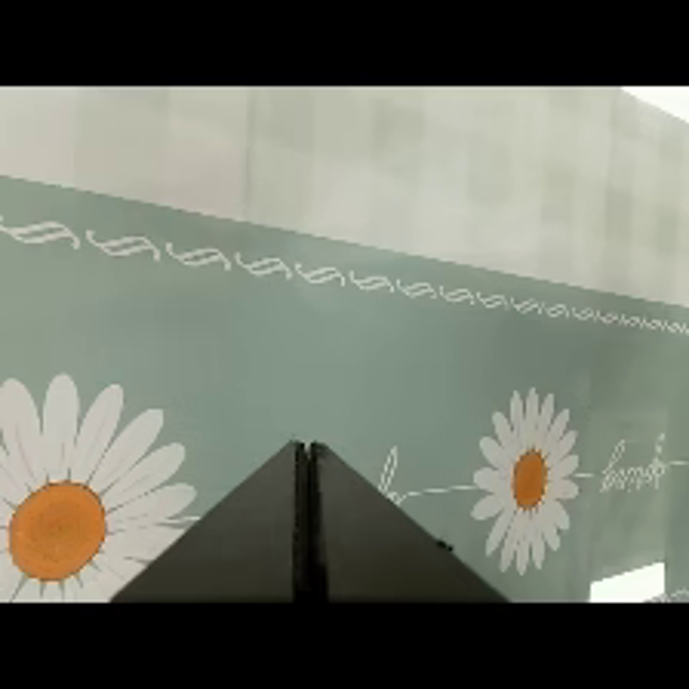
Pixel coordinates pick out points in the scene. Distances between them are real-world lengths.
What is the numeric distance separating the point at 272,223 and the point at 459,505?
7.85 inches

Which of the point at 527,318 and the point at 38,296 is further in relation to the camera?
the point at 527,318

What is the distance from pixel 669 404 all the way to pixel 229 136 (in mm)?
433

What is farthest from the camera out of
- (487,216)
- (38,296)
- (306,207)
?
(487,216)

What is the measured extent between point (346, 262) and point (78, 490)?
0.167 meters

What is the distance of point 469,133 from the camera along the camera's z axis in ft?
1.400

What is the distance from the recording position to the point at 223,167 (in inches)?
12.69

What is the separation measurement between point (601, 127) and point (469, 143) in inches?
5.77

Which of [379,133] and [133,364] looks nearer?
[133,364]

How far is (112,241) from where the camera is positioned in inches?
11.46

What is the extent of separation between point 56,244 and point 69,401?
0.195ft

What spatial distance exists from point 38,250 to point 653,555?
51.2cm

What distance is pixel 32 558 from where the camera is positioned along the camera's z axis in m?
0.273

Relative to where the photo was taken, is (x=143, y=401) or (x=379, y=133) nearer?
(x=143, y=401)

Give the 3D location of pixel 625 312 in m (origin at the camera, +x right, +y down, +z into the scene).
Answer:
(0.224, -0.033, 0.542)

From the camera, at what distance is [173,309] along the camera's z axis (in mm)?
309

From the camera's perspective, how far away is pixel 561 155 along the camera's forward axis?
48.5 cm

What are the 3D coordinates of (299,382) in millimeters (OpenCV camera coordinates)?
(-10, 13, 351)

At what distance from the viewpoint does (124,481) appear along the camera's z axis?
11.62 inches

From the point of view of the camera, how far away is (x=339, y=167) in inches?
14.37

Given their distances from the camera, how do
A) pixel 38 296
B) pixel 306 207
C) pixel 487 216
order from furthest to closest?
pixel 487 216 → pixel 306 207 → pixel 38 296

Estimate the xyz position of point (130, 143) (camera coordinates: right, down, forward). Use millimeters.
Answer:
(-76, -85, 295)

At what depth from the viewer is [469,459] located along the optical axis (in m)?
0.431
